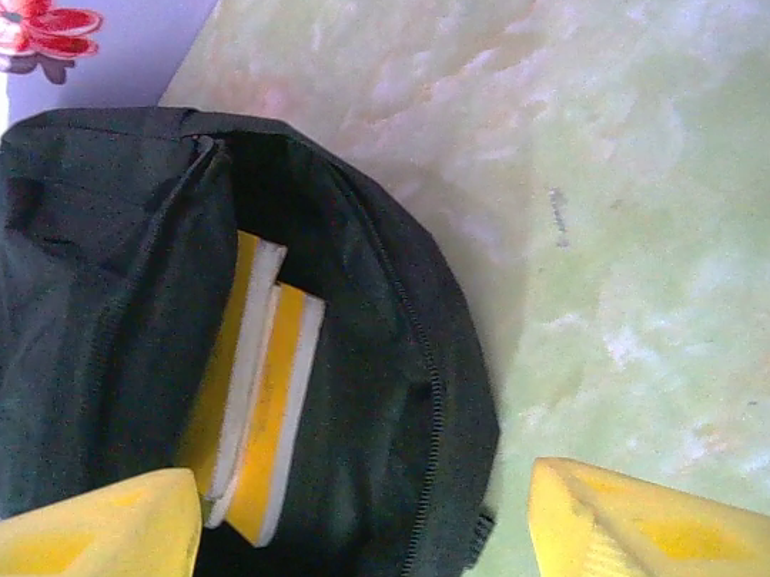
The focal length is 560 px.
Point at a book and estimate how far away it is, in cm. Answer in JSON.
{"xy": [251, 503], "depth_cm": 29.8}
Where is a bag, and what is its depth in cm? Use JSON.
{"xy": [124, 204], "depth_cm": 30.5}
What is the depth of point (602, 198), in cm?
21.5
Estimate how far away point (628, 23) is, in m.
0.212
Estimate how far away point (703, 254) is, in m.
0.191
